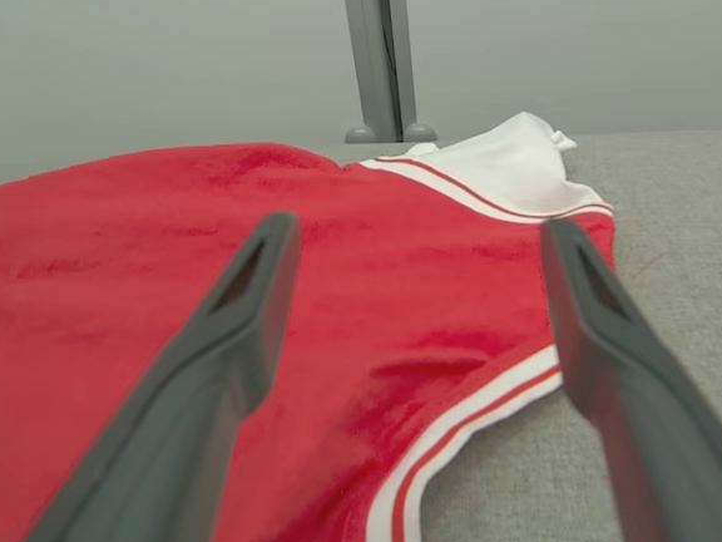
How far off is the point at (187, 233) from whoever took this picture? Round it. Tell me briefly.
=> From the viewpoint of this photo, the point at (187, 233) is 12 inches away.
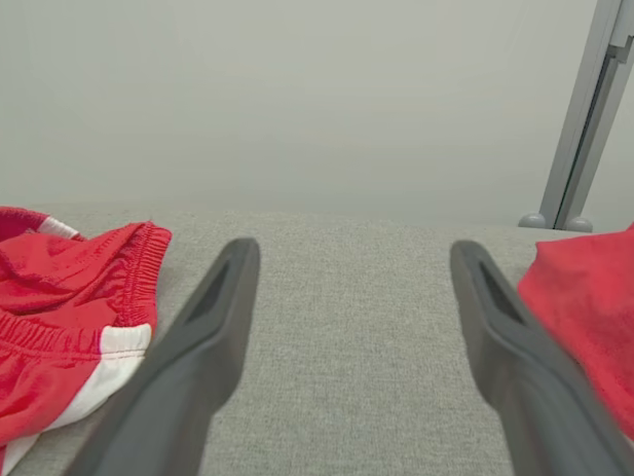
How far off is the point at (324, 297) from whoever took this picture? Round it. Tell me briefly.
=> From the viewpoint of this photo, the point at (324, 297) is 13 inches away.
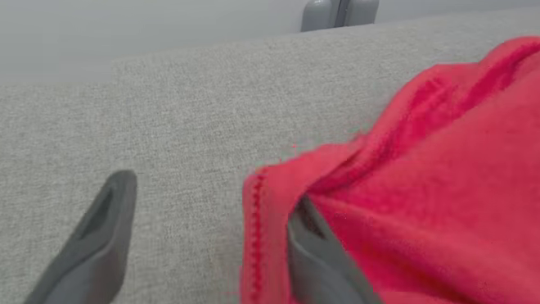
How far off is the point at (388, 180) from whoever took this picture? Round it. Tell me briefly.
=> From the viewpoint of this photo, the point at (388, 180) is 6 inches away.
